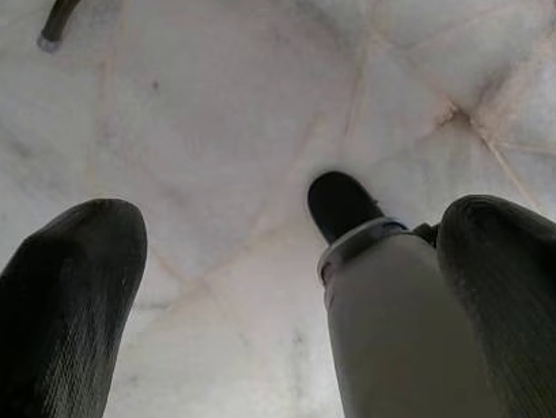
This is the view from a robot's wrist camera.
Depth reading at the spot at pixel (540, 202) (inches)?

25.0in.

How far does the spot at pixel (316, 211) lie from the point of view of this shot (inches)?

The camera is 25.0in from the spot at pixel (316, 211).

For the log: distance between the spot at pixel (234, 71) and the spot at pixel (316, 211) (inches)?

About 7.5in apart.

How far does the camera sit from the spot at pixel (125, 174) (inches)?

About 26.2in.

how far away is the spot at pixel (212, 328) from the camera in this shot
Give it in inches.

Depth: 26.6in.

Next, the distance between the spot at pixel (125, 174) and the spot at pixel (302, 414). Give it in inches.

The distance is about 14.1in.

